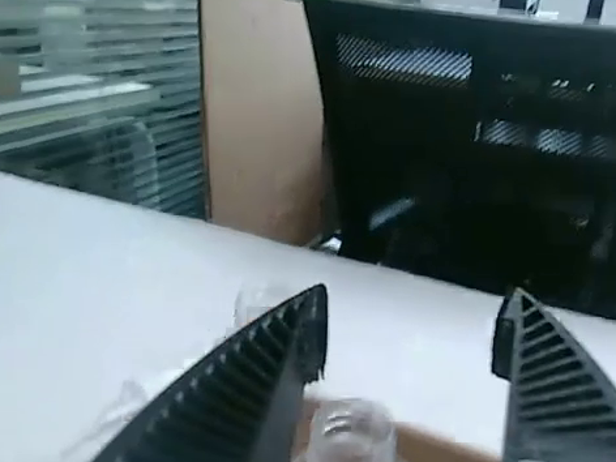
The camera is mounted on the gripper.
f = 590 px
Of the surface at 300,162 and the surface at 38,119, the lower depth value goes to the surface at 38,119.
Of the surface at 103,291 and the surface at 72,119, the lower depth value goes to the surface at 103,291.
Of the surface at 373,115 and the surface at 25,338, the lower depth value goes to the surface at 25,338.
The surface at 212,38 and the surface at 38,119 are 26 cm apart.
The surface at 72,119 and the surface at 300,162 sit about 43 cm from each other.
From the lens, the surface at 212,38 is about 87 cm away.
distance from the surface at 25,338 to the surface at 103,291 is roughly 6 cm
